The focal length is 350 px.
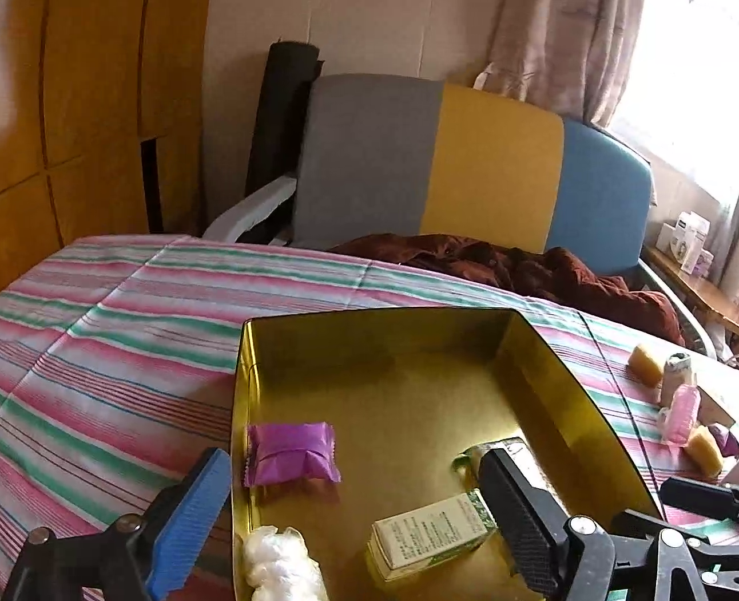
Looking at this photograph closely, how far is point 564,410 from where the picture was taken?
0.27 meters

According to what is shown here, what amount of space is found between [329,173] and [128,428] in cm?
88.6

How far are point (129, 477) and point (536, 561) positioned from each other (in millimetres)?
268

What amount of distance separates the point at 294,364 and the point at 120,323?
0.23 metres

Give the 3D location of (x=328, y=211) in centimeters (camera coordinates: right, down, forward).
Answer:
(-11.9, -26.4, 101.1)

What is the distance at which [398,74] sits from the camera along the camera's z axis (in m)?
1.04

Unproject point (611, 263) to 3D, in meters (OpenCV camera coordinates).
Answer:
(0.773, -0.148, 0.933)

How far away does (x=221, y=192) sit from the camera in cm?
132.9

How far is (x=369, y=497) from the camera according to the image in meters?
0.21

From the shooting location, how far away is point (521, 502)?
0.08m

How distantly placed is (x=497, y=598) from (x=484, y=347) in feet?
0.84

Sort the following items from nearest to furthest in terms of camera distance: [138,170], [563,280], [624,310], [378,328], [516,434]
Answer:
1. [516,434]
2. [378,328]
3. [624,310]
4. [563,280]
5. [138,170]

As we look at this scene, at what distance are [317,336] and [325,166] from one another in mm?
785

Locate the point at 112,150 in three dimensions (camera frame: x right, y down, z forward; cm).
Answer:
(-70.5, -46.0, 73.2)

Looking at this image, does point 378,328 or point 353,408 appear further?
point 378,328

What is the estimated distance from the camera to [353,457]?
0.24m

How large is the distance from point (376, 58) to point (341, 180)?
0.52 metres

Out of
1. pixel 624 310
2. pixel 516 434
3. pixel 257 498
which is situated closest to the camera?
pixel 257 498

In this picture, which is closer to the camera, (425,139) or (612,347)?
(612,347)

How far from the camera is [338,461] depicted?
239 millimetres

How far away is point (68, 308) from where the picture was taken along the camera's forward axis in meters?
0.36

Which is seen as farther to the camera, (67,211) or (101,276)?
(67,211)

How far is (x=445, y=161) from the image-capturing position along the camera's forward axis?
0.92 metres
